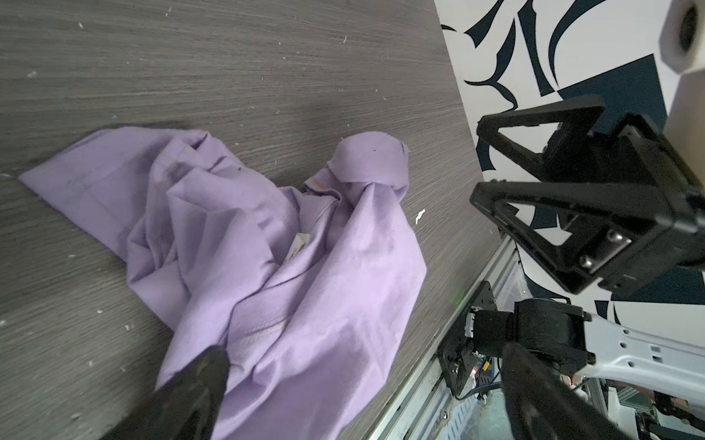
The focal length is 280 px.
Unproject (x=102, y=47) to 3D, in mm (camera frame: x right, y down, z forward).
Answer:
(-165, -107, 184)

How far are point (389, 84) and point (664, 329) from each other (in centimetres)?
70.2

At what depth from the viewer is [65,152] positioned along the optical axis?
165 mm

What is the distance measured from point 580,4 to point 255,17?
0.57 m

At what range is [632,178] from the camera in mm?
144

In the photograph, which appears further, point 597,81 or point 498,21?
point 498,21

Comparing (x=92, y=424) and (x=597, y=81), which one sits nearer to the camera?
(x=92, y=424)

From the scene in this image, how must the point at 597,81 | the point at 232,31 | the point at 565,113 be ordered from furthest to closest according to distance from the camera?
the point at 597,81
the point at 232,31
the point at 565,113

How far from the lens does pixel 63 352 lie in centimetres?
16.1

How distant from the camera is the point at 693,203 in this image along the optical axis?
0.13m

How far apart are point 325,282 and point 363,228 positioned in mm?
47

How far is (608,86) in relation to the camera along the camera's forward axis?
18.83 inches

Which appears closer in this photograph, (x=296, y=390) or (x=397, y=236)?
(x=296, y=390)

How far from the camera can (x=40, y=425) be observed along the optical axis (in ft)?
0.50

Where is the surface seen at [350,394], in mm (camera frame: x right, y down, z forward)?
(-1, 95, 171)

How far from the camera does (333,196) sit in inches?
9.19

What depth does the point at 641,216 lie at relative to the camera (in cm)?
12.3

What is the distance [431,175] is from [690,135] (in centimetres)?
31.6

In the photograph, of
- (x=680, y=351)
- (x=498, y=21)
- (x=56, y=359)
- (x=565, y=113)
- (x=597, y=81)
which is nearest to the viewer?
(x=56, y=359)

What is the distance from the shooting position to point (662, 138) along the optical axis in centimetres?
15.8

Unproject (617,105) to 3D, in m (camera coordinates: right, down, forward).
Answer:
(0.475, -0.192, 0.479)

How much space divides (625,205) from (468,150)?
0.48 metres

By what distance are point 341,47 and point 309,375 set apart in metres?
0.34
